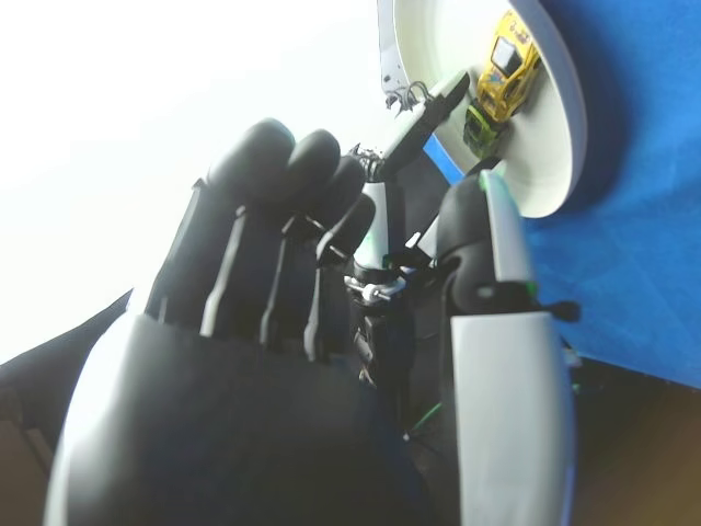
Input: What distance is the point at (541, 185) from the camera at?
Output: Estimated at 247 mm.
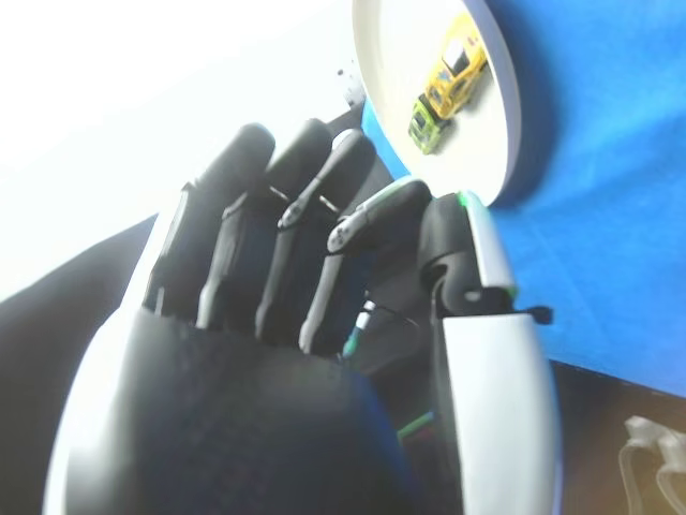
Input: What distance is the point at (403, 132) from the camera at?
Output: Estimated at 342 mm.
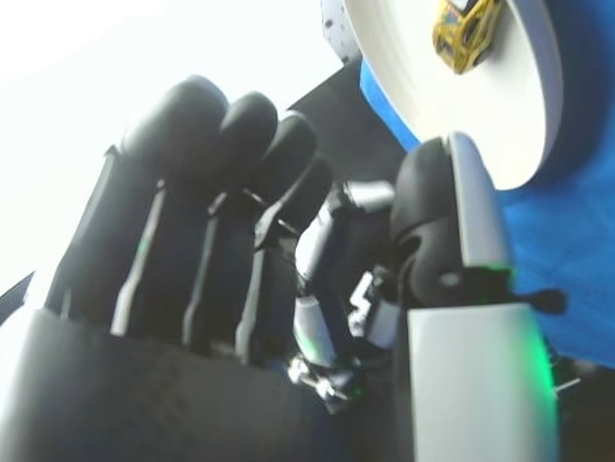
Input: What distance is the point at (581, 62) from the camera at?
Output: Estimated at 198 mm.
